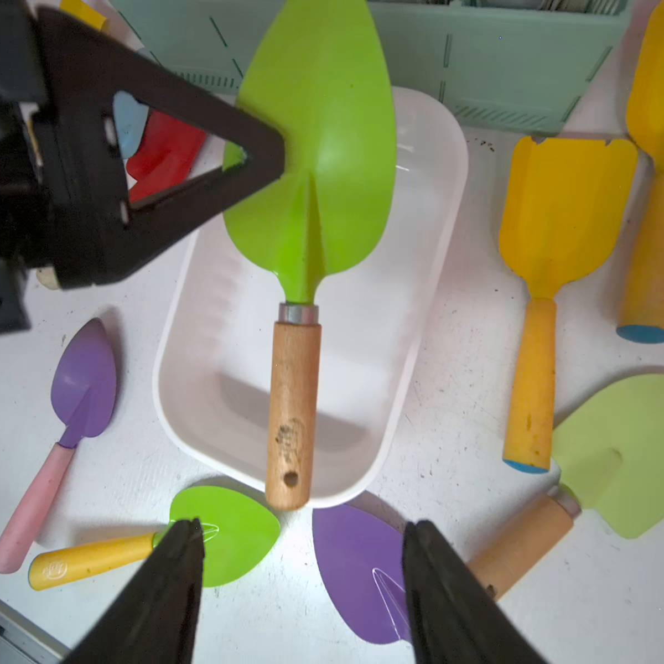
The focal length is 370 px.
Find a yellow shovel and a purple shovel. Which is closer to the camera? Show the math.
Yellow shovel: pixel (569, 178), depth: about 24.8 cm
Purple shovel: pixel (86, 372), depth: about 32.6 cm
Compare the depths: 24.8 < 32.6
Closer: yellow shovel
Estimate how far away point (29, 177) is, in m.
0.107
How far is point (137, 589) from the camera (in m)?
0.073
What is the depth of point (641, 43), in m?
0.253
